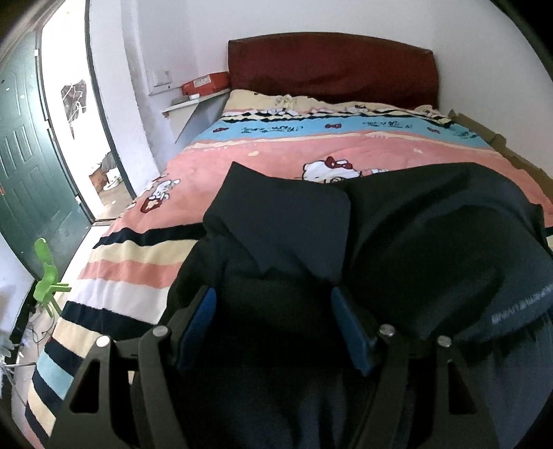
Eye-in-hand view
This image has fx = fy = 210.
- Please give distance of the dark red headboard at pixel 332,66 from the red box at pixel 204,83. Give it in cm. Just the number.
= 81.1
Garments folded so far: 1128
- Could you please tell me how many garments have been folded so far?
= So far, 1128 garments have been folded.
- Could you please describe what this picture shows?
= A black garment is spread out on a bed with a striped, cartoon-cat patterned cover, with the dark tips of a gripper in the foreground and an open doorway to the left.
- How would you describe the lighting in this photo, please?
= Bright and fairly even.
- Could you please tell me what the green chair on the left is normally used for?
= It is normally used for sitting on.
